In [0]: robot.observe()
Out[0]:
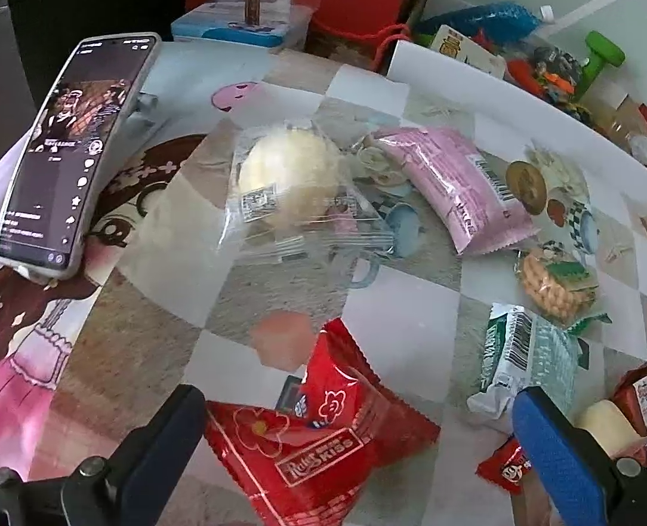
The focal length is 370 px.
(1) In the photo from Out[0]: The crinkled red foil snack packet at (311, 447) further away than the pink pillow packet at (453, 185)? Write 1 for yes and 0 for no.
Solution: 0
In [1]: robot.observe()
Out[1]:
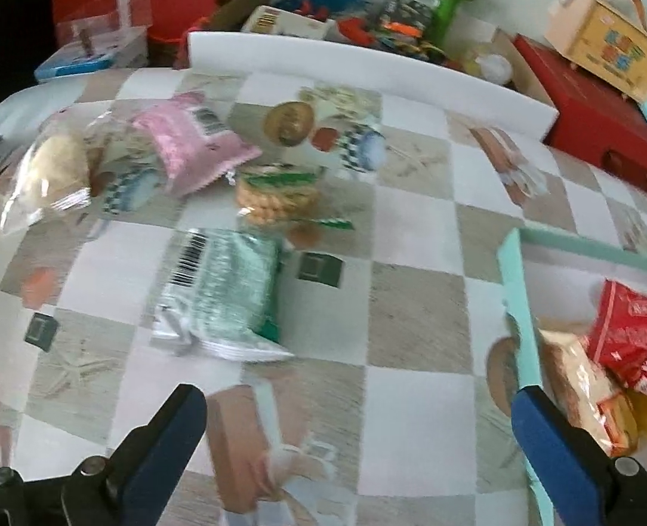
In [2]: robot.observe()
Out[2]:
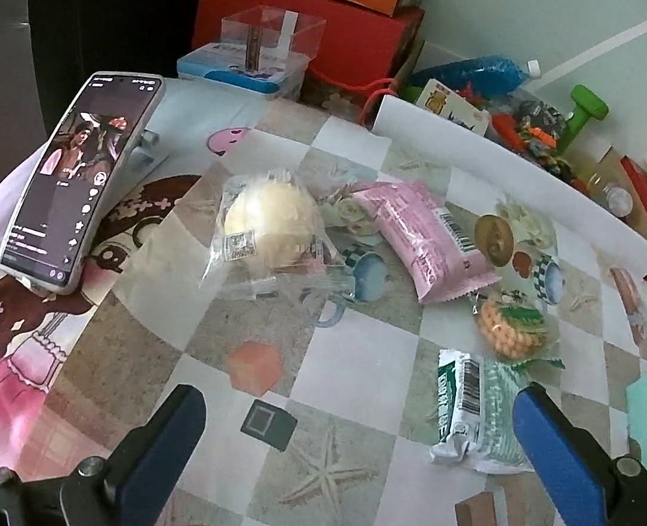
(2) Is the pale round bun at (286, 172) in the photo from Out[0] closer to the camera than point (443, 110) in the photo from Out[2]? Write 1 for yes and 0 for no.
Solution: 1
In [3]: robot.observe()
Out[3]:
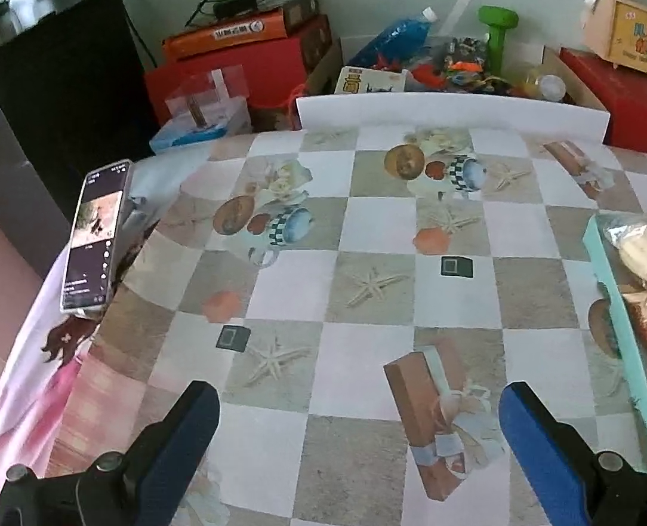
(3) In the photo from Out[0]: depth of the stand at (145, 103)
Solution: Roughly 23.1 centimetres
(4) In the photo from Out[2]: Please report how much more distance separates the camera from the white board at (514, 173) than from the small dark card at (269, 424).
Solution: Roughly 16.9 centimetres
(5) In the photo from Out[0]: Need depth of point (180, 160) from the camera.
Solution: Roughly 21.7 centimetres
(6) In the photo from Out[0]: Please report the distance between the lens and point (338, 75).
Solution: Roughly 28.0 centimetres
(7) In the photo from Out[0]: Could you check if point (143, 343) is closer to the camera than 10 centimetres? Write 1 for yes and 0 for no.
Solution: 0
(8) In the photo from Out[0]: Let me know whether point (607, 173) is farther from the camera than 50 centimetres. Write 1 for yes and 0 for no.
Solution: 0
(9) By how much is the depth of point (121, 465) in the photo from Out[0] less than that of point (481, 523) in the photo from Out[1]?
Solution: 7.2 centimetres
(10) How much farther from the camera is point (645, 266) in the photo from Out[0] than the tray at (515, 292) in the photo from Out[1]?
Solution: 4.2 centimetres
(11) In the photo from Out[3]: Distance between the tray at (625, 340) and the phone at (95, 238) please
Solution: Roughly 46.7 centimetres
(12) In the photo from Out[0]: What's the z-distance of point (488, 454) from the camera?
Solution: Roughly 15.3 centimetres
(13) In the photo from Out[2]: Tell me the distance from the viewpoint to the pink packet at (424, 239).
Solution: Roughly 22.8 centimetres
